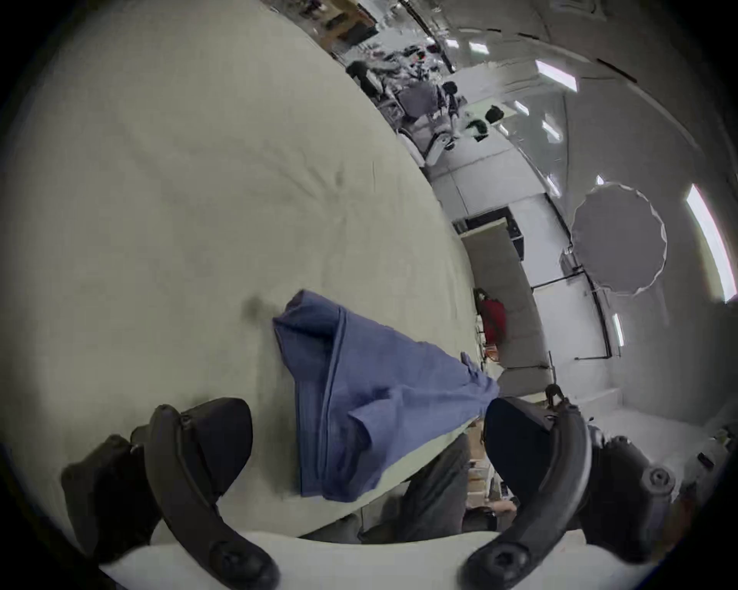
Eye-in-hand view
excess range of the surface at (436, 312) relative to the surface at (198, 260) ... 32.7 centimetres
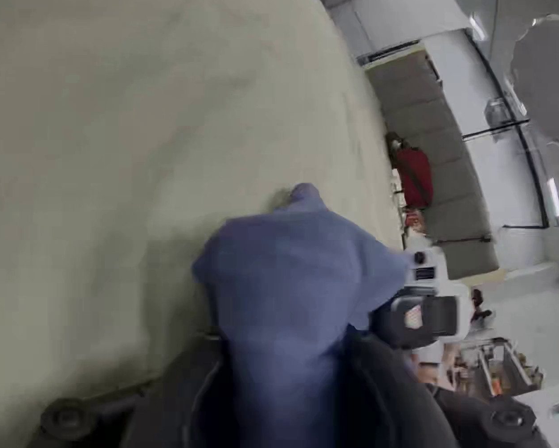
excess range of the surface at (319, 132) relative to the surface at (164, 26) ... 14.4 centimetres
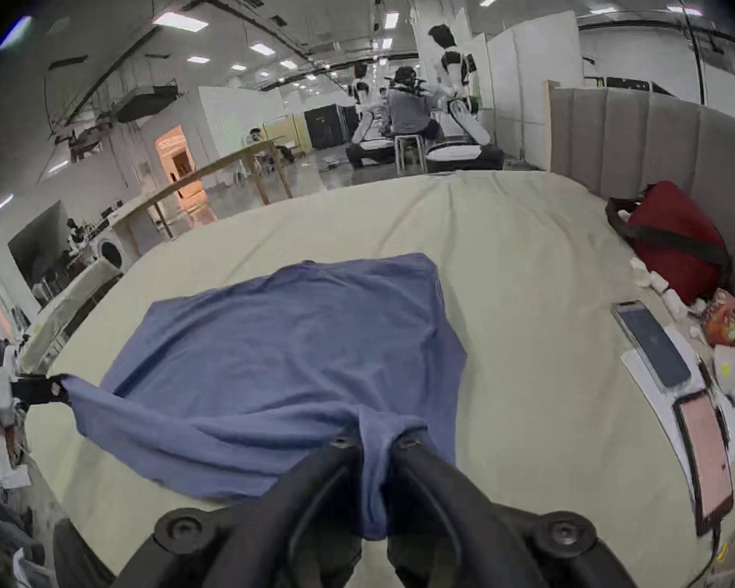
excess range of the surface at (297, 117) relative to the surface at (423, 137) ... 359.2 centimetres
